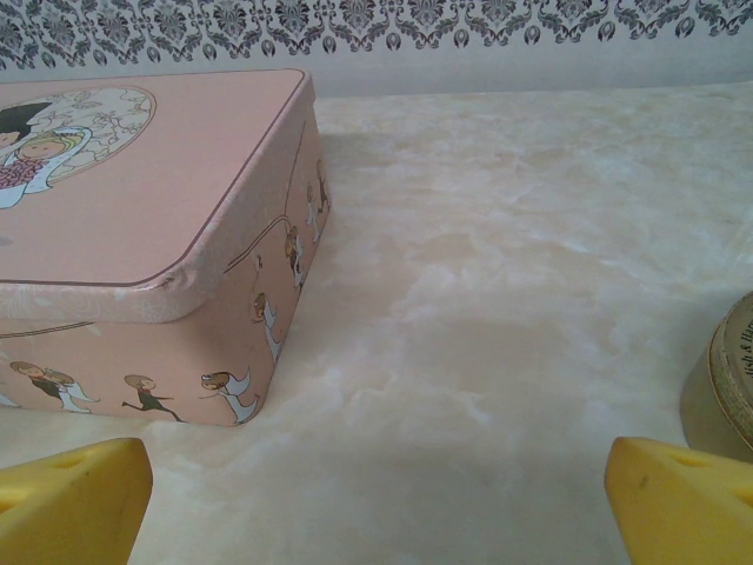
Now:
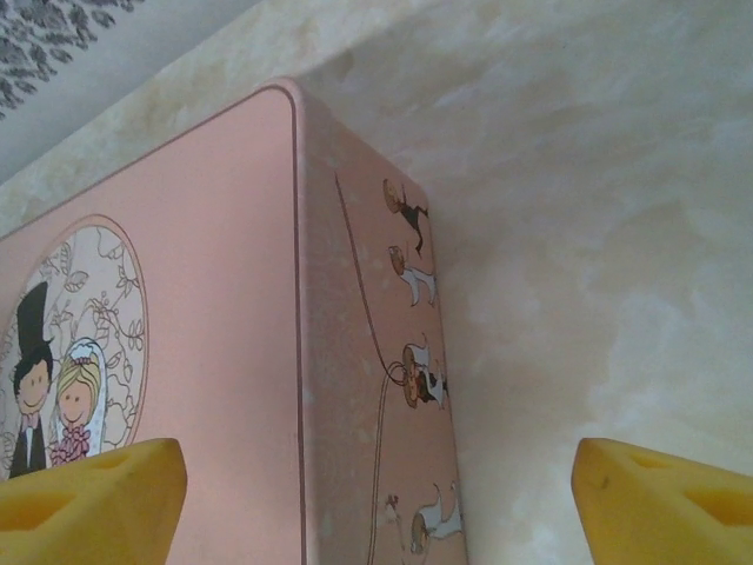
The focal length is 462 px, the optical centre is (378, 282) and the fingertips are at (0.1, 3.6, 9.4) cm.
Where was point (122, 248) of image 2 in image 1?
[145, 99]
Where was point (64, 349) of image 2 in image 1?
[48, 128]
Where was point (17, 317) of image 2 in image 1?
[2, 112]
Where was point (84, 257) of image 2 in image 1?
[103, 97]
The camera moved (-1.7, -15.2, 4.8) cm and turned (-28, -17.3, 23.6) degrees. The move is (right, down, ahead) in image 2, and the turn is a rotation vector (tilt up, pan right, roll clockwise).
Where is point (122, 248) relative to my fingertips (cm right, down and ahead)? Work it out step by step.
Match in image 1: (145, 99)
Lens distortion: small
Corrected for the turn = (145, 99) rotated by (28, 17.3, -23.6) degrees = (147, -72)
Disparity in y = -72 - 248 = -320 px
Pixels from centre = -72 - 282 = -354 px
Depth = (focal length · move down - pixels from centre · move ahead) / disparity = (462 · (-15.2) - (-354) · 4.8) / (-320) = (-7022.4 - (-1699.2)) / (-320) = -5323.2 / (-320) = 16.6 cm
Right of the camera = (x - centre x) · depth / focal length = (122 - 378) · 16.6 / 462 = -9.2 cm
Down from the camera = (y - centre y) · depth / focal length = (248 - 282) · 16.6 / 462 = -1.2 cm
From the fingertips = (right, down, depth) - fingertips = (-9.2, -1.2, 16.6) - (0.1, 3.6, 9.4) = (-9.3, -4.8, 7.2) cm
Between the fingers? no
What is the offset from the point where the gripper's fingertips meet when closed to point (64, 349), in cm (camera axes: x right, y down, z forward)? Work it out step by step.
Match in image 1: (48, 128)
Lens distortion: small
Corrected for the turn = (48, 128) rotated by (28, 17.3, -23.6) degrees = (98, 19)
Disparity in y = 19 - 349 = -330 px
Pixels from centre = 19 - 282 = -263 px
Depth = (focal length · move down - pixels from centre · move ahead) / disparity = (462 · (-15.2) - (-263) · 4.8) / (-330) = (-7022.4 - (-1262.4)) / (-330) = -5760 / (-330) = 17.5 cm
Right of the camera ≈ -12.1 cm
Down from the camera ≈ 2.6 cm
From the fingertips = (right, down, depth) - fingertips = (-12.1, 2.6, 17.5) - (0.1, 3.6, 9.4) = (-12.2, -1.0, 8.1) cm
Between the fingers? no
